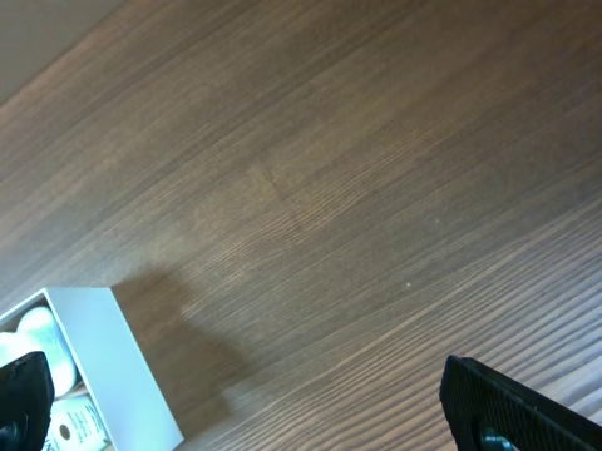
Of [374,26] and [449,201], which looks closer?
[449,201]

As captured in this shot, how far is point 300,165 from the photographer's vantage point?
0.437 metres

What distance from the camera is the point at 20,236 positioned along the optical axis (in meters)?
0.471

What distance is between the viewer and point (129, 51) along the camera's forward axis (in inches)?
19.19

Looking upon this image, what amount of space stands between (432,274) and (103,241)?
36.0 cm

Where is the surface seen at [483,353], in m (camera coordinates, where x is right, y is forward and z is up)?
(0.164, 0.389, -0.117)

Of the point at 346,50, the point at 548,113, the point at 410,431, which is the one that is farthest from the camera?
the point at 346,50

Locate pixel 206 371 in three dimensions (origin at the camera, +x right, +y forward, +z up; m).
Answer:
(-0.100, 0.418, -0.153)

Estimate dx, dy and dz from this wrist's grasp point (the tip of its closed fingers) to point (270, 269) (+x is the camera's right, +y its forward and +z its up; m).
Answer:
(-0.023, 0.331, -0.012)

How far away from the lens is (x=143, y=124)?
0.470 meters

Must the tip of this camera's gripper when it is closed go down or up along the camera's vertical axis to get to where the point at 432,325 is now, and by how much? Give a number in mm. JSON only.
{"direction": "down", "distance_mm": 59}

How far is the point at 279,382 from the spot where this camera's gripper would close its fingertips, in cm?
33.6

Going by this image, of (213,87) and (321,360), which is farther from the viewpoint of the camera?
(213,87)

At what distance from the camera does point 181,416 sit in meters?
0.414

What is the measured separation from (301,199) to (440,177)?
0.139 m

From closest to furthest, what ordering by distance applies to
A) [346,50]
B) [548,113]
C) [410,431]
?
1. [410,431]
2. [548,113]
3. [346,50]

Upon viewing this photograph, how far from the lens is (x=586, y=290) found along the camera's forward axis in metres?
0.386

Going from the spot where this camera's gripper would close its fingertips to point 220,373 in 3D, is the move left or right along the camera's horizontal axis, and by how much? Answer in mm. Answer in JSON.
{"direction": "left", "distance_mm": 74}

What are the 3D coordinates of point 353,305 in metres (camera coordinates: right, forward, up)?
(0.050, 0.409, -0.079)

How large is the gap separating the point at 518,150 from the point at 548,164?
29 mm

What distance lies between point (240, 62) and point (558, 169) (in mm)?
344

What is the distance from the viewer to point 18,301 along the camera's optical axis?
1.504ft

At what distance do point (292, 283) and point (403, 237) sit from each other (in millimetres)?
119

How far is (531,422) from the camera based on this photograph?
0.073 metres

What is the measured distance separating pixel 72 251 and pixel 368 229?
343 millimetres

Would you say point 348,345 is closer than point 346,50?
Yes

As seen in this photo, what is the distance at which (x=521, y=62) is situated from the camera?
1.389ft
